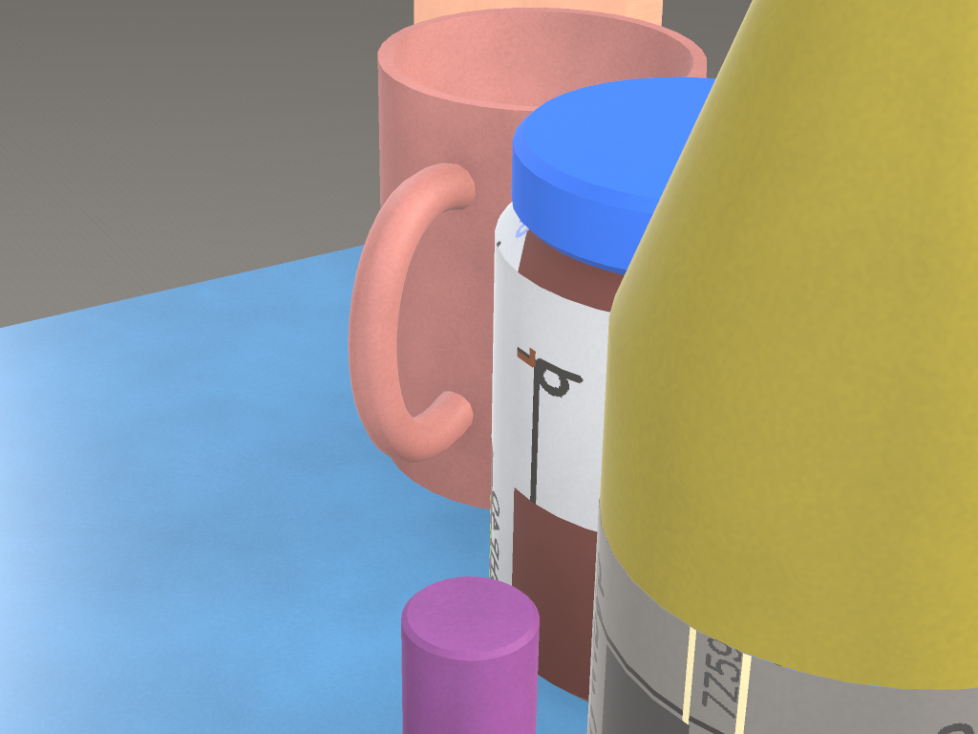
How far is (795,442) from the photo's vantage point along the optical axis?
159mm

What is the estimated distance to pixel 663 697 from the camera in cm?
18.2

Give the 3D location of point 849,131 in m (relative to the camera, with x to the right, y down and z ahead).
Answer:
(0.032, -0.021, 0.154)

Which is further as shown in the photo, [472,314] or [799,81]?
[472,314]

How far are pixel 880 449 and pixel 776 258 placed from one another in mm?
20

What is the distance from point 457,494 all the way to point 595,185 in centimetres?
13.1

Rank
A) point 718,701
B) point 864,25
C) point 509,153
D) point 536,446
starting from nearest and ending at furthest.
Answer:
point 864,25 → point 718,701 → point 536,446 → point 509,153

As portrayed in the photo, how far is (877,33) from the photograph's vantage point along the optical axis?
152 millimetres

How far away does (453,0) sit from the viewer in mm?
2099

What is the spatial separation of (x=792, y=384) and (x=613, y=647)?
45mm

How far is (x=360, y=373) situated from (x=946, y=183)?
21.5 cm

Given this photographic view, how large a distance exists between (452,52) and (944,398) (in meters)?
0.28

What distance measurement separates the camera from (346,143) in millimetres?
3097

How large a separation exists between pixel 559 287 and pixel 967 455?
151 mm

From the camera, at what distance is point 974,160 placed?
15.1cm

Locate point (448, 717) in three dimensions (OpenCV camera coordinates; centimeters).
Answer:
(-0.7, 6.1, 30.1)

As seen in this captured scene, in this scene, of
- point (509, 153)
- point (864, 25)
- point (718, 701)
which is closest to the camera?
point (864, 25)

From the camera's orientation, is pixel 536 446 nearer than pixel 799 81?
No

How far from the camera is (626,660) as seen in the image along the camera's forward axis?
18.7 cm

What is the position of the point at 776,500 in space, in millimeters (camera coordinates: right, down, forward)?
(27, 12, 162)

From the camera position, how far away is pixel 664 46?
1.332 feet

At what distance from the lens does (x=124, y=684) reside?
34.6 cm
